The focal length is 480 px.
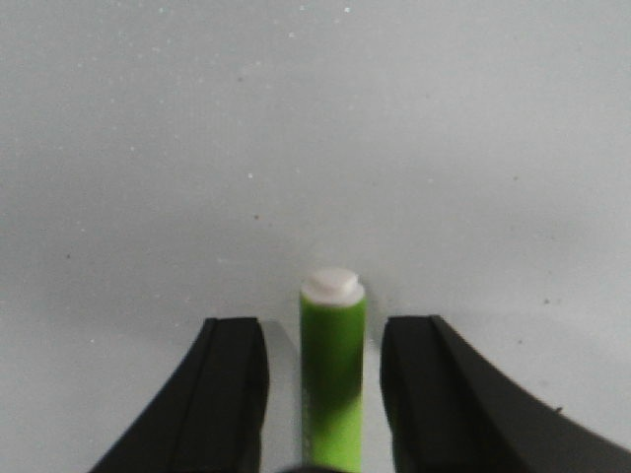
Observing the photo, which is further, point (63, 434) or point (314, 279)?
point (63, 434)

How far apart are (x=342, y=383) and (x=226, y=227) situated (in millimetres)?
48

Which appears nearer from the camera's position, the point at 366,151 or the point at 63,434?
the point at 366,151

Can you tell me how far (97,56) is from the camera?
0.11 meters

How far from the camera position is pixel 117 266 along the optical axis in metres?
0.12

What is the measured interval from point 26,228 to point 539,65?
129 millimetres

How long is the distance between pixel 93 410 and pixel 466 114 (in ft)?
0.41

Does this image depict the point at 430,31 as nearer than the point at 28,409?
Yes

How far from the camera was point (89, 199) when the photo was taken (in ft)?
0.40

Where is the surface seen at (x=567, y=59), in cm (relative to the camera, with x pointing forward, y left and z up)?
(11.1, -5.8, 3.8)

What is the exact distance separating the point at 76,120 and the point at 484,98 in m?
0.10

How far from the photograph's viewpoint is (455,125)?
115mm

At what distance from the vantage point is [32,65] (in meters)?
0.11

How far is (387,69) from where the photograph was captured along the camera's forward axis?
112 mm

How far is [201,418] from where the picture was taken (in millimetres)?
82

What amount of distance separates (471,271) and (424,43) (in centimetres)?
5.7

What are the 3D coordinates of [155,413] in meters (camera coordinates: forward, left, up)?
(0.083, 0.027, -0.032)

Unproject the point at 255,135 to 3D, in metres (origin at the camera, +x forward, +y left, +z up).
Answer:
(0.116, 0.013, 0.021)

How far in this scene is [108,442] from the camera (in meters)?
0.14

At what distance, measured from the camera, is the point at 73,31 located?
0.363 feet

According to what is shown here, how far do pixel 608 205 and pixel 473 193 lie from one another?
1.30 inches
